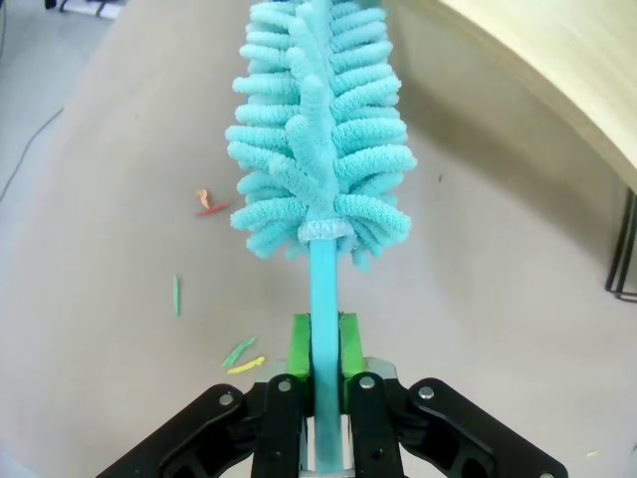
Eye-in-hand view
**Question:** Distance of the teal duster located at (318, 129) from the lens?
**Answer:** Approximately 114 mm

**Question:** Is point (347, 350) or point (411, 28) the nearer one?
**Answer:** Point (347, 350)

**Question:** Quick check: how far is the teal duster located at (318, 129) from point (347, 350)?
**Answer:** Approximately 74 mm

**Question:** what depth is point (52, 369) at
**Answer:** Approximately 249 mm

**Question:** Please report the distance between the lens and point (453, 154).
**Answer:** Approximately 287 mm

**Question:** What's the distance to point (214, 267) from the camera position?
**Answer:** Approximately 266 mm

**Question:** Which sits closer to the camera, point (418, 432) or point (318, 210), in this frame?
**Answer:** Point (418, 432)

